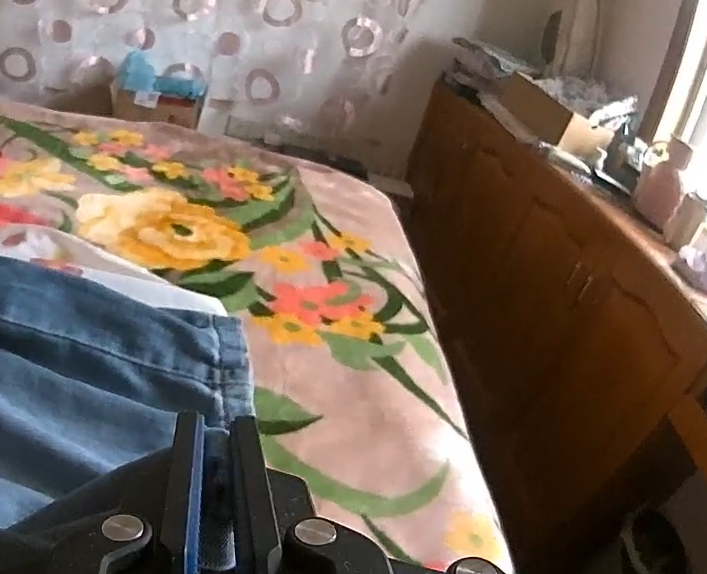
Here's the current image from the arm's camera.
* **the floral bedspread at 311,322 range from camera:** 787mm
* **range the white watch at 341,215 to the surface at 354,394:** No white watch visible
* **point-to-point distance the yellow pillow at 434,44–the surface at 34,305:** Not in the image
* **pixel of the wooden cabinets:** 591,306
